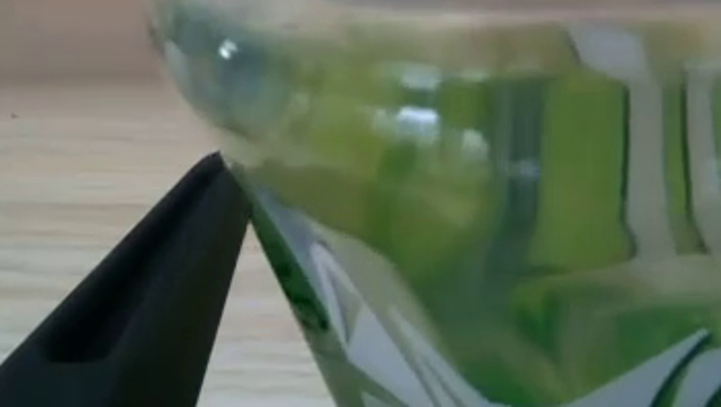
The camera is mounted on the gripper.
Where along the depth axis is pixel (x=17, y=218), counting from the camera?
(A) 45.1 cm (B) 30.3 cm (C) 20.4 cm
(B) 30.3 cm
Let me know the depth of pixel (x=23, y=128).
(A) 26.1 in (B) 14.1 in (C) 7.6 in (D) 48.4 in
(B) 14.1 in
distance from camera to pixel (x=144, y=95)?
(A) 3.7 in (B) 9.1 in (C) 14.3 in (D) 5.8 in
(C) 14.3 in
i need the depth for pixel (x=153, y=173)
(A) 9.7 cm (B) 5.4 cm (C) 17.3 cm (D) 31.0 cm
(D) 31.0 cm
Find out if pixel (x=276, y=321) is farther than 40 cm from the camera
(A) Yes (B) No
(B) No
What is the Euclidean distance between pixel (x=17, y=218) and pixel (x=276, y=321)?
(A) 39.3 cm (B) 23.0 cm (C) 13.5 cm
(C) 13.5 cm
